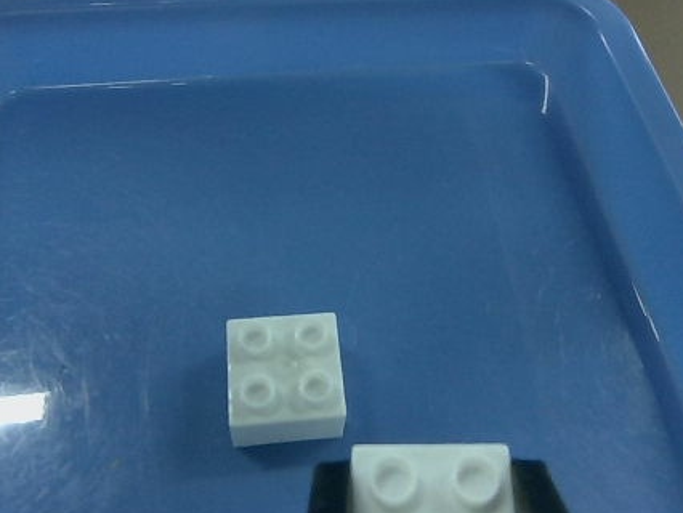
estimated 3D distance, pixel column 2, row 262 to pixel column 212, row 233	0.067 metres
pixel column 483, row 491 distance from lens	0.143 metres
depth to pixel column 645, row 194	0.253 metres
distance between pixel column 460, row 306 and pixel column 645, row 194	0.077 metres
real distance pixel column 428, row 279 to pixel column 242, row 234	0.066 metres
